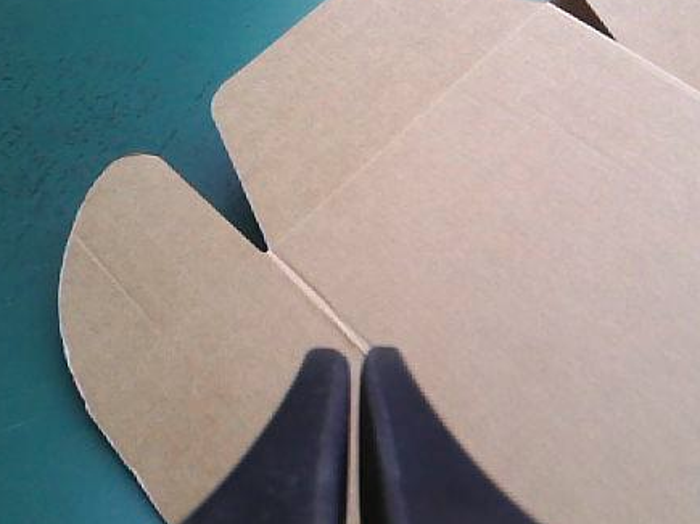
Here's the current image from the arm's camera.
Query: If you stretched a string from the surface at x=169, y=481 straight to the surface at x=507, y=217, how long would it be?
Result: 17.4 centimeters
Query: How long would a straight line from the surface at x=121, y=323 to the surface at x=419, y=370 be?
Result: 13.7 centimeters
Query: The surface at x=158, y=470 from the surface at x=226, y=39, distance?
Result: 28.4 centimeters
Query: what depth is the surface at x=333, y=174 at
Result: 36.5 centimeters
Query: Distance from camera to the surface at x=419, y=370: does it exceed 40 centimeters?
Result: no
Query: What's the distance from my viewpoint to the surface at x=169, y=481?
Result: 32.4 centimeters
